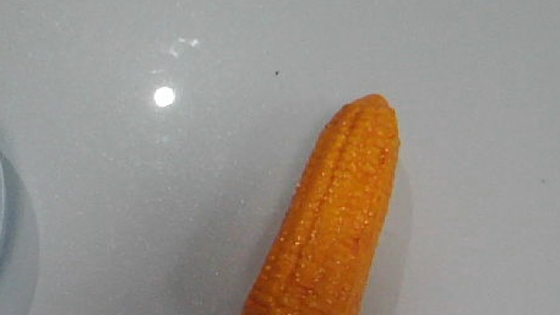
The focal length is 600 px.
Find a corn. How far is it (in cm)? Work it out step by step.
Location: (300, 310)
Opposite edges: (284, 217), (372, 257)
Size in the image = sqrt((372 - 284)^2 + (257 - 217)^2) = 97 px
Actual size ≈ 4.1 cm
Depth = focal length * actual size / size in the image = 600 * 4.1 / 97 = 25.4 cm
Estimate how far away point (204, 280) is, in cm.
29.3
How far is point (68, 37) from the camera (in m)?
0.340
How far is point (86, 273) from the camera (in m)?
0.298
